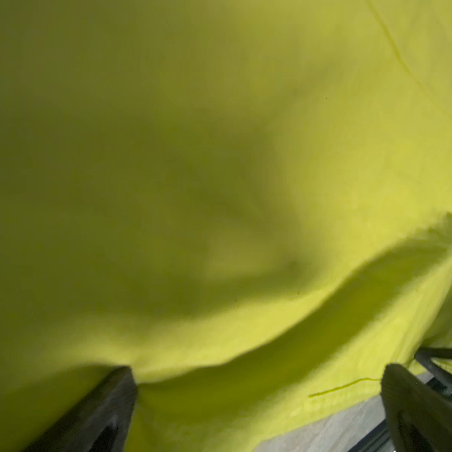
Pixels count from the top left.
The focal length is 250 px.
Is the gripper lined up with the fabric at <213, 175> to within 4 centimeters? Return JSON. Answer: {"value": false}
